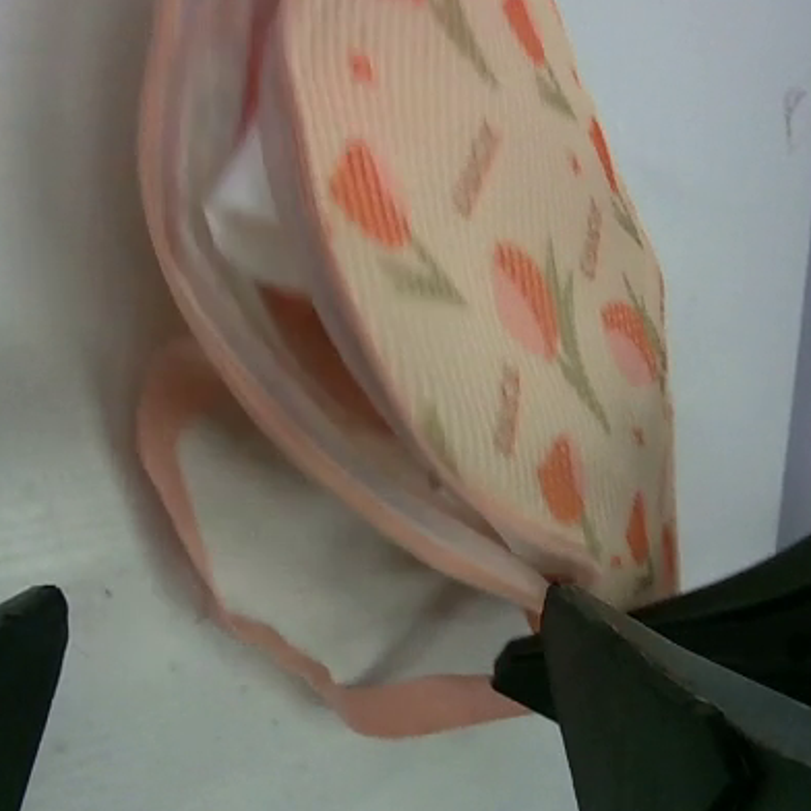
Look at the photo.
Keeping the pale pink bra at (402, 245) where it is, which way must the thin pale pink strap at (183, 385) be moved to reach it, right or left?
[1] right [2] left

[1] right

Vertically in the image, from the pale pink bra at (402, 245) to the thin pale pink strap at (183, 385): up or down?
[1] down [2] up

[1] down

